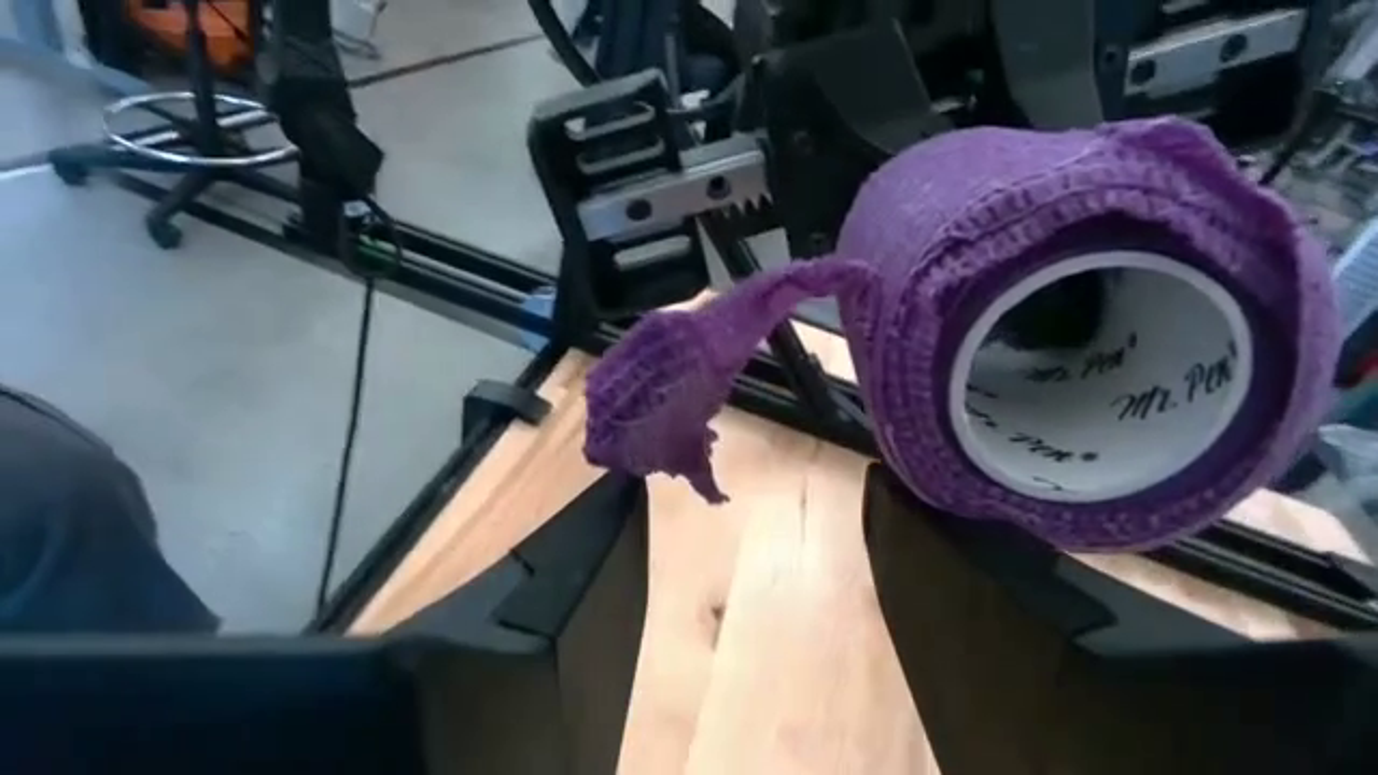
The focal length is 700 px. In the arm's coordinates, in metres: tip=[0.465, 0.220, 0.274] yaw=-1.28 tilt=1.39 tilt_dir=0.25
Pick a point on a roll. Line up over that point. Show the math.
Roll: pixel (1099, 433)
Where the gripper would land: (754, 499)
Error right in the image ~ 0.038 m
Error up in the image ~ -0.009 m, ignoring height (the point only appears above the landing spot because of the viewpoint)
Image right, in the arm's axes = (cos(yaw), sin(yaw)) = (cos(-1.28), sin(-1.28)) = (0.287, -0.958)
Image up, in the arm's axes = (-sin(yaw), cos(yaw)) = (0.958, 0.287)
Move = error right * image right + error up * image up = 0.038 * (0.287, -0.958) + (-0.009) * (0.958, 0.287) = (0.002, -0.039) m
New position = tip + move = (0.465, 0.220) + (0.002, -0.039) = (0.467, 0.181) m
Distance to move = sqrt(0.002**2 + (-0.039)**2) = 0.039 m
Lined up to begin with (within 0.02 m)? 0.039 >= 0.02, so no
